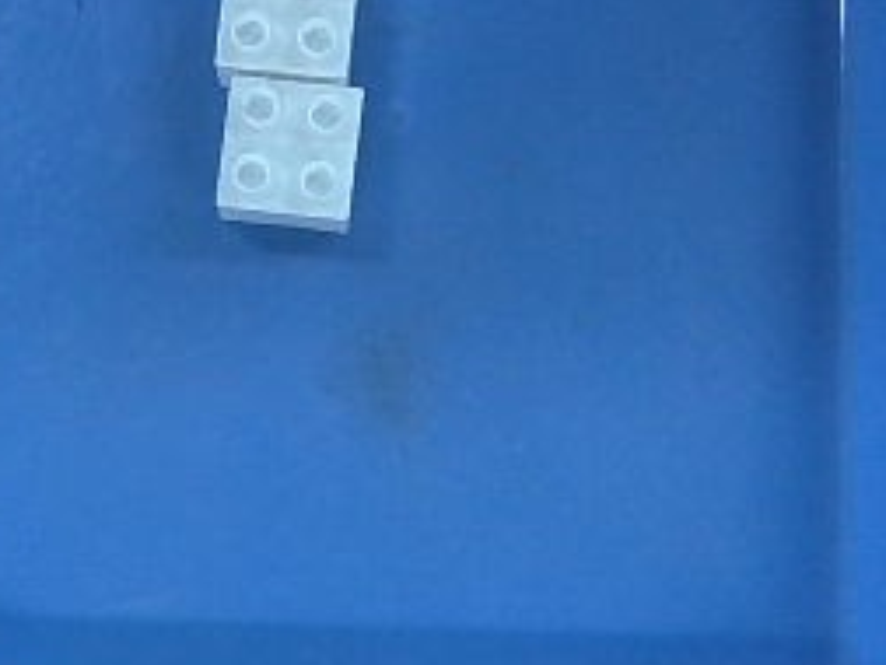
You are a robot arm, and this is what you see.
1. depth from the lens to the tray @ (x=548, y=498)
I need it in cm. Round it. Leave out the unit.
40
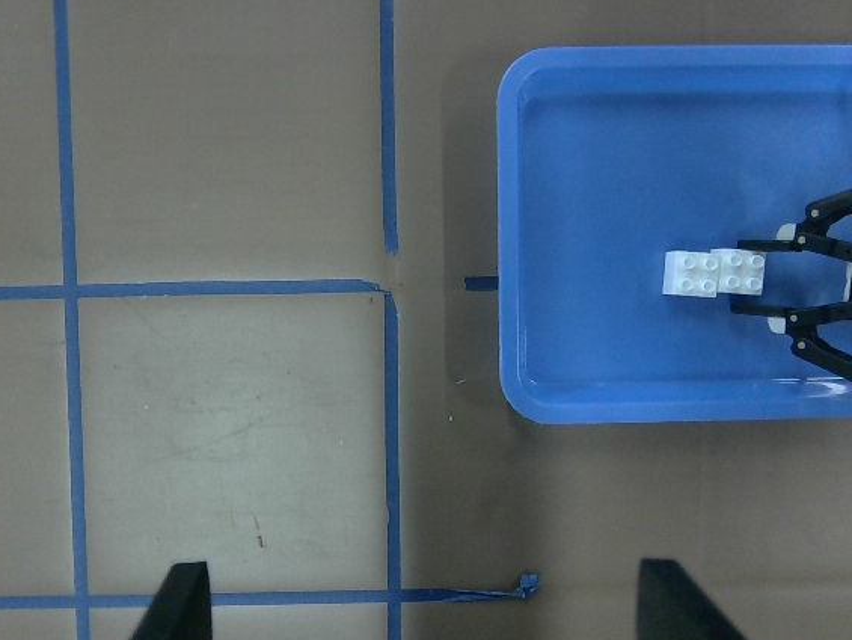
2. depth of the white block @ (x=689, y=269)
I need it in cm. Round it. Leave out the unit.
51
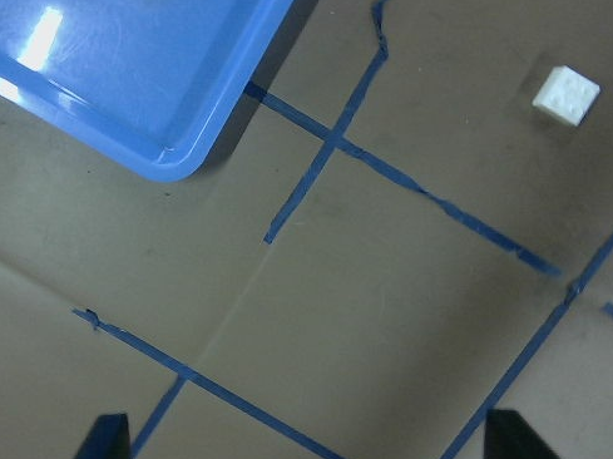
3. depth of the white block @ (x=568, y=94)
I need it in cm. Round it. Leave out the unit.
44
